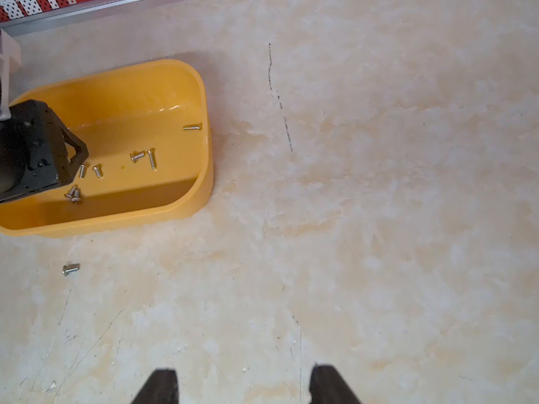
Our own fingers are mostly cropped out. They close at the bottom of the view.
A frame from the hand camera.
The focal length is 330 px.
lateral move to align with the shallow yellow plastic box at column 128, row 108:
139 mm to the left
gripper advance to level with the shallow yellow plastic box at column 128, row 108:
359 mm
